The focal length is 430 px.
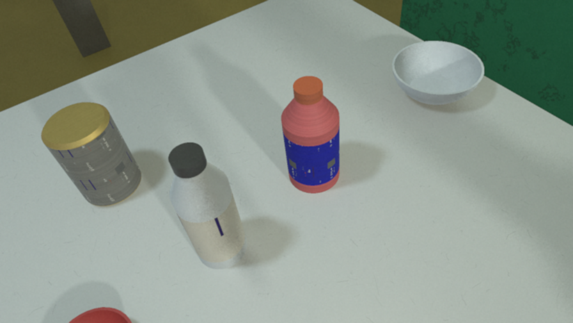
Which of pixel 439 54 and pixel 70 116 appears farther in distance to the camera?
pixel 439 54

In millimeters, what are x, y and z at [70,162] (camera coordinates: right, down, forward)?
(-232, 1, 459)

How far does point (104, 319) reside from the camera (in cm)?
41.5

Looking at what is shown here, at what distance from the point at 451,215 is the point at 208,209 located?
0.268 m

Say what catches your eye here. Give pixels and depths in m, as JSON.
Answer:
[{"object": "bottle", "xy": [206, 207], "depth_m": 0.375}, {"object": "bowl", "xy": [437, 72], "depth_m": 0.624}, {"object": "can", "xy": [92, 153], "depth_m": 0.458}]

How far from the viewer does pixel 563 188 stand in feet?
1.574

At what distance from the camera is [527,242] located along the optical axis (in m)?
0.441

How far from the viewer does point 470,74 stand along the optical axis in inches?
23.25

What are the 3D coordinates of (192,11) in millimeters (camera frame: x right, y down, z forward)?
(-583, -924, 2636)

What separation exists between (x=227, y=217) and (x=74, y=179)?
0.677 ft

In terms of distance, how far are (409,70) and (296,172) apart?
10.19 inches

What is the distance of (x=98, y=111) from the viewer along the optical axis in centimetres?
47.3

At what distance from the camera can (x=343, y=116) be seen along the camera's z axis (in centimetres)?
59.0

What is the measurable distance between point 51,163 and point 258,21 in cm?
42.0

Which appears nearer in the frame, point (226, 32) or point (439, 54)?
point (439, 54)

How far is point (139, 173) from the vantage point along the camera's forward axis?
53.9 cm

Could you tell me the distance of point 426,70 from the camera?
0.627m

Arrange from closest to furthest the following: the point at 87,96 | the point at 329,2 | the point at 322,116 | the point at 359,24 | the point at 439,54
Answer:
the point at 322,116
the point at 439,54
the point at 87,96
the point at 359,24
the point at 329,2
